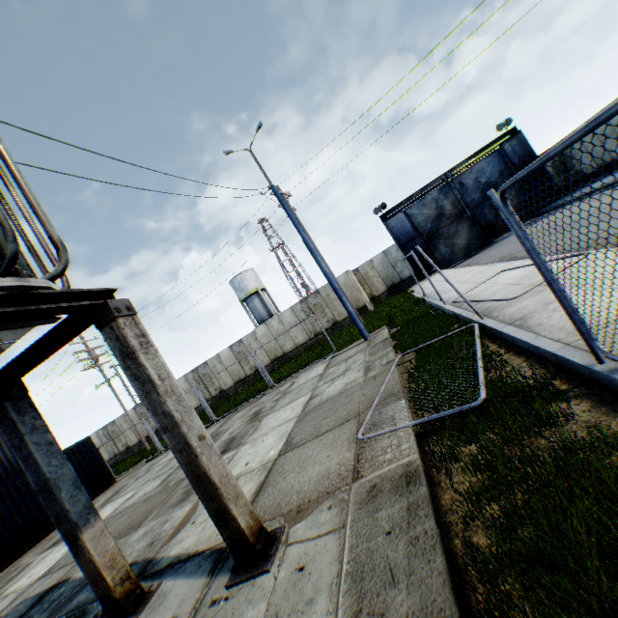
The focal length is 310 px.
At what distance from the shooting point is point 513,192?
74.0 feet

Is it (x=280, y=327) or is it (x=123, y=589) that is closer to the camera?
(x=123, y=589)

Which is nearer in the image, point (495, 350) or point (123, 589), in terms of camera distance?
point (123, 589)

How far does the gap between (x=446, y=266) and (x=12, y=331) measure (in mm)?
25106

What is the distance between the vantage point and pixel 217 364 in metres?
25.1

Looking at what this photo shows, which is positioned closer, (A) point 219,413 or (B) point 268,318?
(A) point 219,413

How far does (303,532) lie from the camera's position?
356 cm

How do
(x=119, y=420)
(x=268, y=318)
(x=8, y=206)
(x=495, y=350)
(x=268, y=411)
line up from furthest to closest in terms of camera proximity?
(x=268, y=318), (x=119, y=420), (x=268, y=411), (x=495, y=350), (x=8, y=206)

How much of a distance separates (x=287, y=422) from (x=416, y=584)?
6339 mm

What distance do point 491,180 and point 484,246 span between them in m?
4.87

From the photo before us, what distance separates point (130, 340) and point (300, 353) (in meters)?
18.6

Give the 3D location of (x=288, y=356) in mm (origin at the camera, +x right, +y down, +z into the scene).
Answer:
(-1596, 3674, 23750)

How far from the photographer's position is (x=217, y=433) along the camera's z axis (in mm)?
13086

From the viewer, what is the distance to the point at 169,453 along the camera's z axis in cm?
1573

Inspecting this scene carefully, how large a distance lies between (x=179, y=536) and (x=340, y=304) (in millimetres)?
18234

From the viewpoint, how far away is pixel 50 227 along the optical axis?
3348 mm

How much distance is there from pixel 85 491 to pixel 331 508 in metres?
3.41

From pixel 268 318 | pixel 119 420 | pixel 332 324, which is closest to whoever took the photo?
pixel 332 324

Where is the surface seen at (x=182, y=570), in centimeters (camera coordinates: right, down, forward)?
(-177, 366, 433)

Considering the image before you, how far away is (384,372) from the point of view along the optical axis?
24.6 feet

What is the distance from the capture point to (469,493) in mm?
2822

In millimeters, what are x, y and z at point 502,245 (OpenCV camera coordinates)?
(11170, -3649, 17828)

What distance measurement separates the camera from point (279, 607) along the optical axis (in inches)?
109
